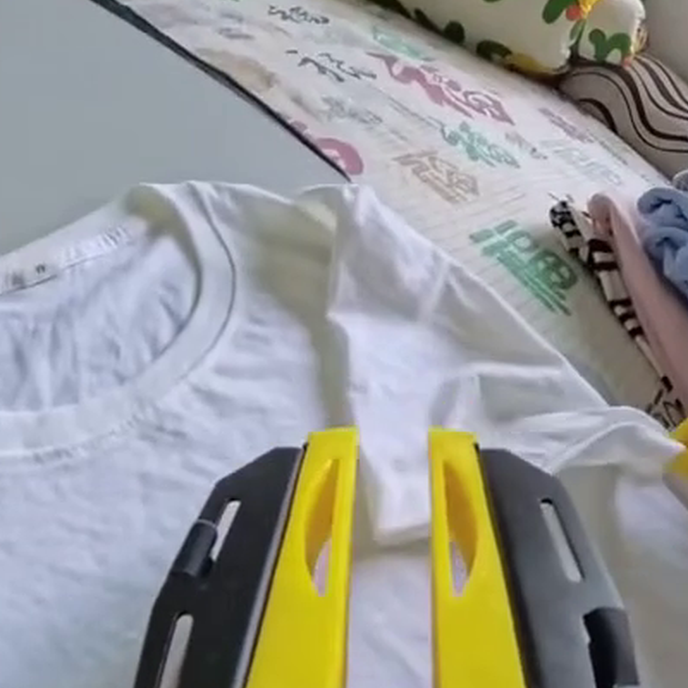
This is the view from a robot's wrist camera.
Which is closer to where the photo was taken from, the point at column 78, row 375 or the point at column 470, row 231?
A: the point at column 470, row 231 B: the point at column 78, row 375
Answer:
B
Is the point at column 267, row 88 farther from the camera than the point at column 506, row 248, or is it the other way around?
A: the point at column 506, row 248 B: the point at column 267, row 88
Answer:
B
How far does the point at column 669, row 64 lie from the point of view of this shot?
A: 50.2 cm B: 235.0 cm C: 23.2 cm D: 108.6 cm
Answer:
D
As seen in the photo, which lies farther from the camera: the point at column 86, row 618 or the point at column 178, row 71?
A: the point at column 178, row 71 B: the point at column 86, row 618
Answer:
A
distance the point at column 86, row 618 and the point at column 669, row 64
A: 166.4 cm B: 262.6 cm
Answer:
A
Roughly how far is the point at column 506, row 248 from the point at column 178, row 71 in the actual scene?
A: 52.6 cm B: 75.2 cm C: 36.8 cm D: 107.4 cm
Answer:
C
